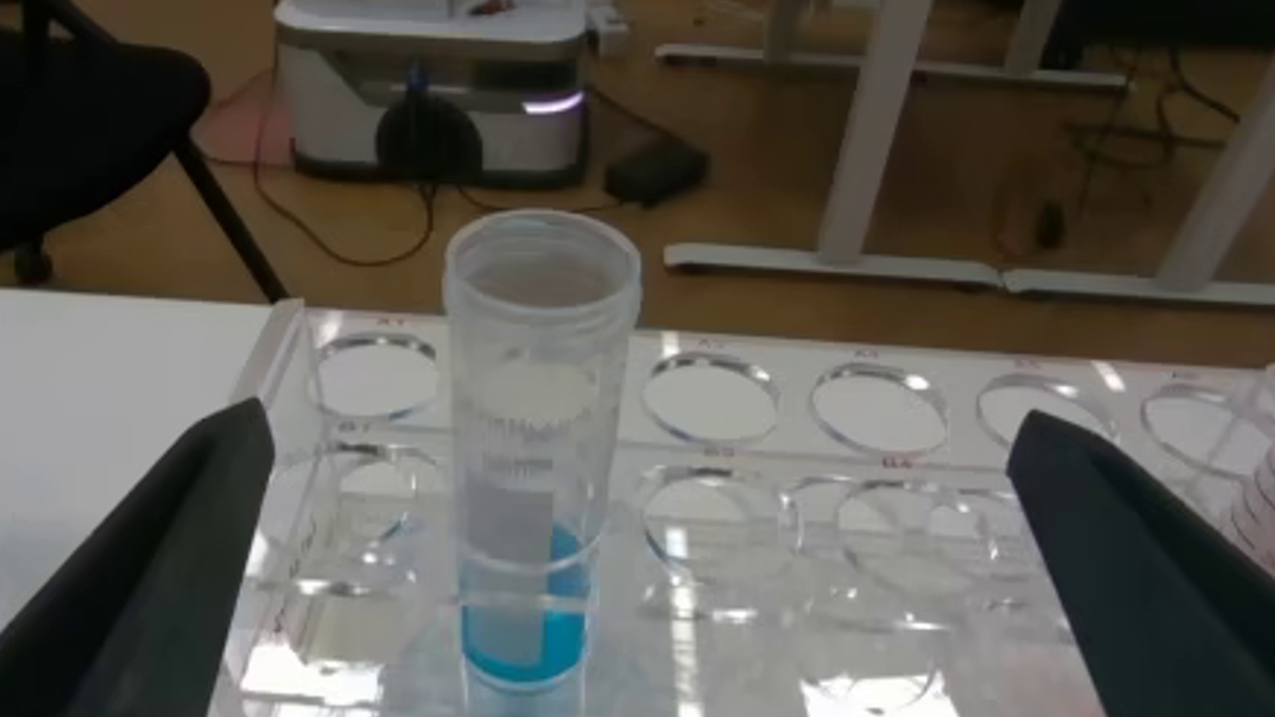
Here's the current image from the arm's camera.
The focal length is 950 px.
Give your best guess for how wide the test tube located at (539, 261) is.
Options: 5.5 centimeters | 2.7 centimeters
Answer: 2.7 centimeters
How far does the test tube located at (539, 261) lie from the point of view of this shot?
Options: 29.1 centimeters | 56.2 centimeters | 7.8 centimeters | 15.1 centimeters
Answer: 15.1 centimeters
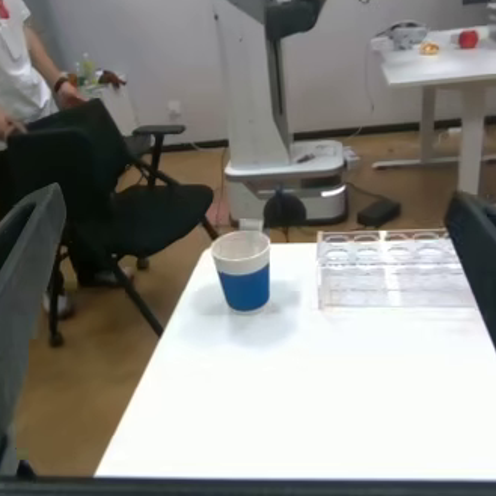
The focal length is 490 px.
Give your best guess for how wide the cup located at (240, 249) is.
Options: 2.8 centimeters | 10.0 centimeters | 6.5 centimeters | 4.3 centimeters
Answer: 6.5 centimeters
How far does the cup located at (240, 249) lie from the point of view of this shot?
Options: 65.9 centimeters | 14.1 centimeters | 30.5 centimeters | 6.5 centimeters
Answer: 65.9 centimeters
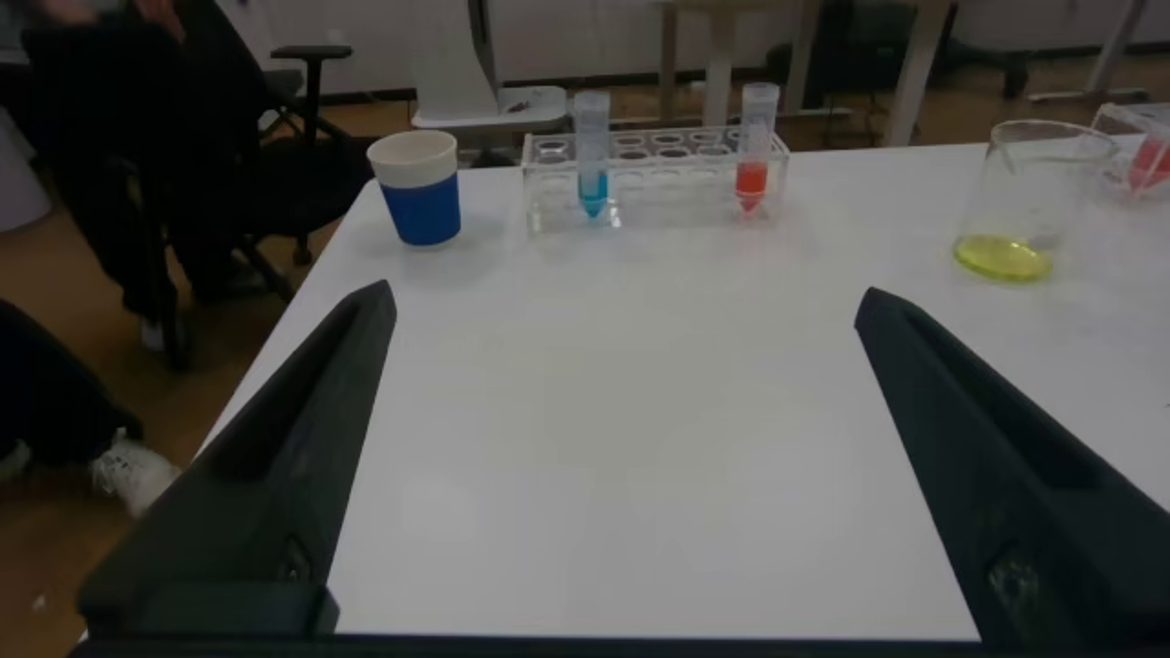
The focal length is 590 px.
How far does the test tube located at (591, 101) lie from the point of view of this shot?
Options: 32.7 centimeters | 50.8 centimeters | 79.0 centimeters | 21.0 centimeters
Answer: 50.8 centimeters
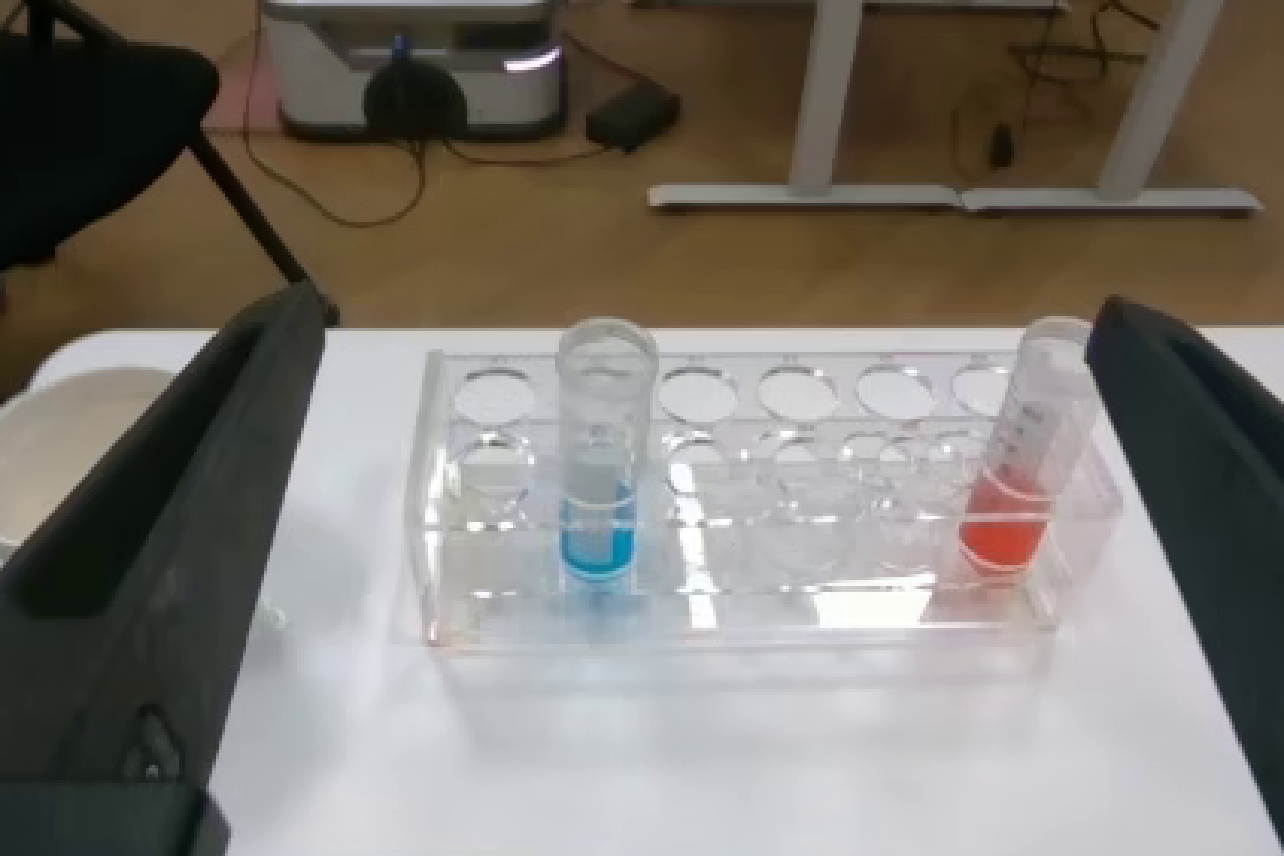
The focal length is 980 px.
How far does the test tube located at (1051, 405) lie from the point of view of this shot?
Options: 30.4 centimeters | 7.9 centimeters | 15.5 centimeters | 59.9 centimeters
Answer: 30.4 centimeters
